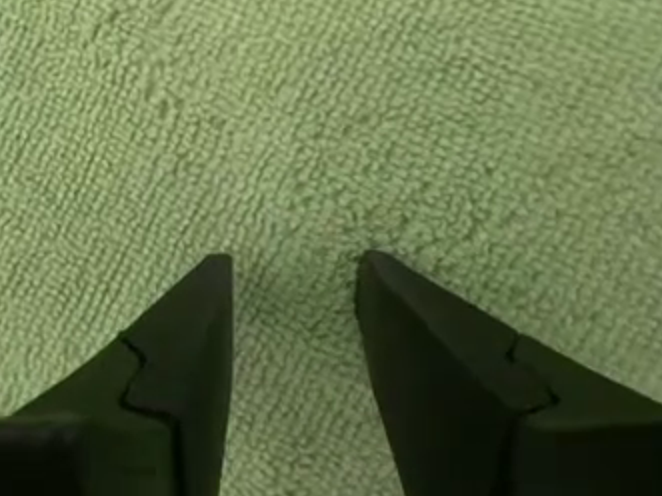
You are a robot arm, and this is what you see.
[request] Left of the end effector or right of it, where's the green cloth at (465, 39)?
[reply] right
